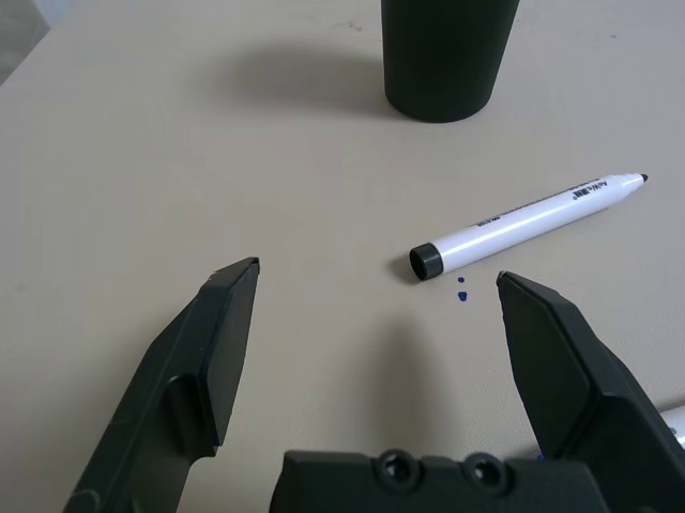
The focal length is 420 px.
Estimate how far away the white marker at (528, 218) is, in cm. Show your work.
Physical span ≈ 1.3 cm
Edges: (523, 206), (535, 235)
Span in pixels = √((535 - 523)² + (235 - 206)²) = 31 px
Depth = focal length × physical span / span in pixels = 420 × 1.3 / 31 = 17.6 cm
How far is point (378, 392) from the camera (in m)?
0.146
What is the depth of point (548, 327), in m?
0.096
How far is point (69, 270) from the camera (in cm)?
18.9
